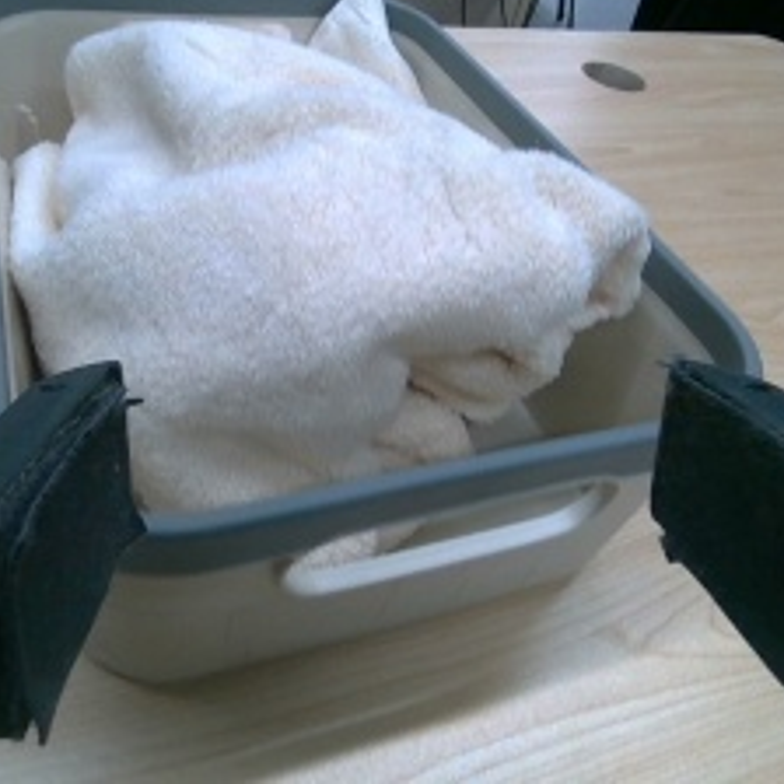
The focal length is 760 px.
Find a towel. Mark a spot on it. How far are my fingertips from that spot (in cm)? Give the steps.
Where the fingertips would meet: at (384, 407), depth ~ 11.2 cm
Towel: at (337, 271), depth ~ 17.5 cm
Ahead = object depth - fingertip depth = 17.5 - 11.2 = 6.3 cm
Right of the fingertips ~ -0.5 cm
Down from the fingertips ~ -2.8 cm
Distance = sqrt(ahead**2 + right**2 + down**2) = sqrt(6.3**2 + (-0.5)**2 + (-2.8)**2) = 6.9 cm
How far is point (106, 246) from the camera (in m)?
0.19
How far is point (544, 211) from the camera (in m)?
0.19
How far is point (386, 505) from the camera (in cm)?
15.1
